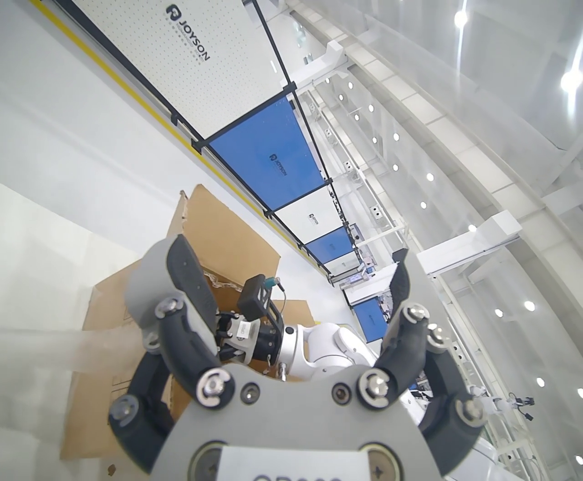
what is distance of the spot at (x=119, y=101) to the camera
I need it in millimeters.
1437 mm from the camera.
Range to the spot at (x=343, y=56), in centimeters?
The depth is 697.3 cm.
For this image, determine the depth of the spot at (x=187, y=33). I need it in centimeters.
Close to 149.7 cm.
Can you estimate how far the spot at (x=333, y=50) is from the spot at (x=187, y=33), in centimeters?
~735.1 cm
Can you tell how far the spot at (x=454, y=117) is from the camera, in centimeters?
About 586.8 cm from the camera.
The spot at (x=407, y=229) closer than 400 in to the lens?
yes
